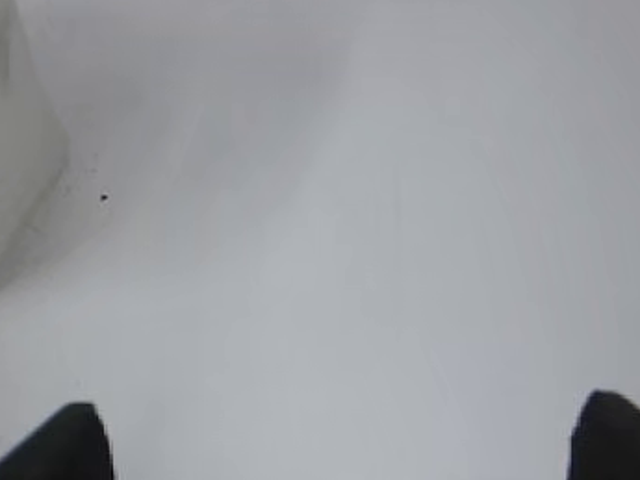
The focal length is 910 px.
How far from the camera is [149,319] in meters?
0.411

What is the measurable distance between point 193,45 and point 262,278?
168 millimetres

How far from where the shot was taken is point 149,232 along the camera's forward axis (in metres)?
0.442

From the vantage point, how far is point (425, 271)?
42.2 cm

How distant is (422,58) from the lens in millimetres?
511

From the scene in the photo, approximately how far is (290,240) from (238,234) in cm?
2.5

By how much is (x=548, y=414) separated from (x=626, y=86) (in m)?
0.207

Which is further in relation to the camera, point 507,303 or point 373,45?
point 373,45

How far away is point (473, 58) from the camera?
1.672ft

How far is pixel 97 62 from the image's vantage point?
51.7cm

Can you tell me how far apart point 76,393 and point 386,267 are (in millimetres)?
149

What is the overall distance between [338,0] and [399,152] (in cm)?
12.5

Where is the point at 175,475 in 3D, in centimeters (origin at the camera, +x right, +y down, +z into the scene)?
(-5.8, 9.5, 36.5)

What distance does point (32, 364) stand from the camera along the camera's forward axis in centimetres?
39.9

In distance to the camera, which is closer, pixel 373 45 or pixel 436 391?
pixel 436 391

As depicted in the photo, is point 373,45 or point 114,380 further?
point 373,45

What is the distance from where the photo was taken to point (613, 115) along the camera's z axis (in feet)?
1.570

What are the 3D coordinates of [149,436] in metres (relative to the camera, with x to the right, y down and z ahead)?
(-0.071, 0.081, 0.377)

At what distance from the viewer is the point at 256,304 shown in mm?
414

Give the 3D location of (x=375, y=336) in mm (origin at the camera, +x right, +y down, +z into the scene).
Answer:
(25, 43, 401)

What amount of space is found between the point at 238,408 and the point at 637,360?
0.173 meters
